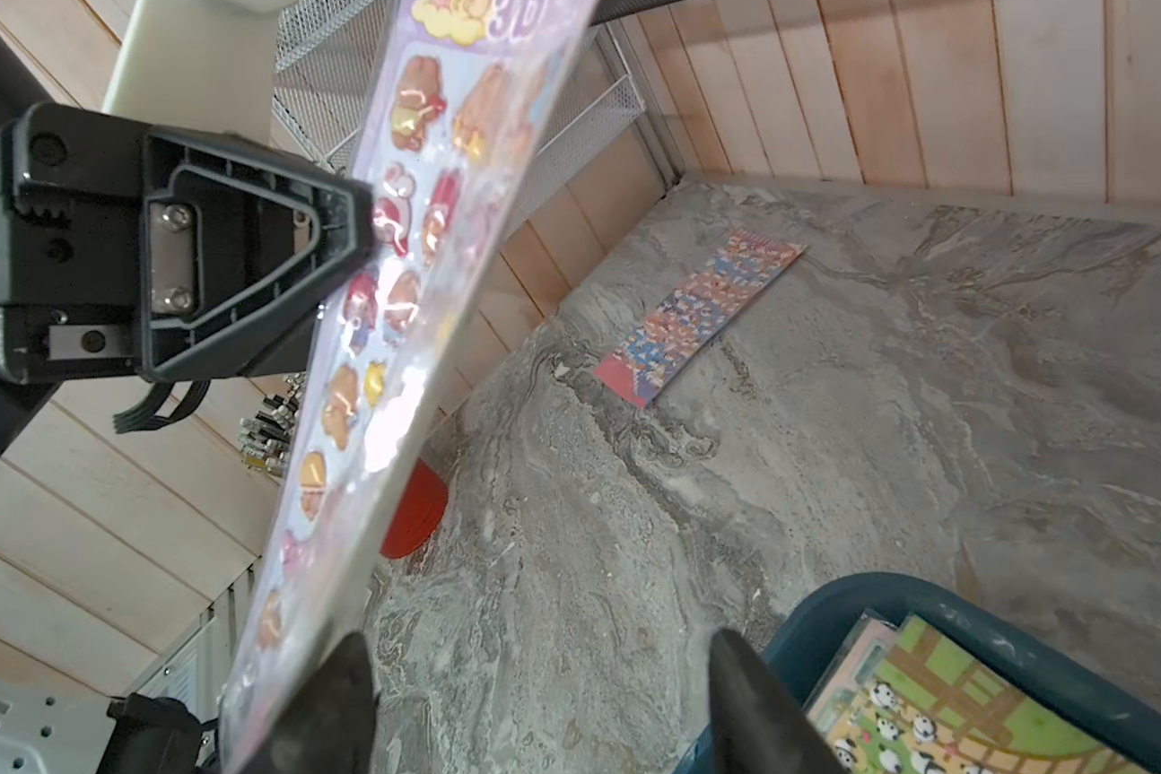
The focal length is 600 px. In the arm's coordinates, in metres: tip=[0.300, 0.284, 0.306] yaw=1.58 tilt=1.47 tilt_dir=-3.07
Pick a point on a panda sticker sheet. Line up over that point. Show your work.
Panda sticker sheet: pixel (977, 763)
Going straight down, the gripper lands: below the image
Error right in the image ≈ 0.057 m
Error up in the image ≈ 0.062 m
Image right, in the arm's axes = (cos(yaw), sin(yaw)) = (cos(1.58), sin(1.58)) = (-0.009, 1.000)
Image up, in the arm's axes = (-sin(yaw), cos(yaw)) = (-1.000, -0.009)
Move = error right × image right + error up × image up = 0.057 × (-0.009, 1.000) + 0.062 × (-1.000, -0.009) = (-0.063, 0.056) m
New position = tip + move = (0.300, 0.284) + (-0.063, 0.056) = (0.237, 0.340) m
Distance to move = √((-0.063)² + 0.056²) = 0.084 m
Lined up already (within 0.02 m)? 0.084 ≥ 0.02, so no
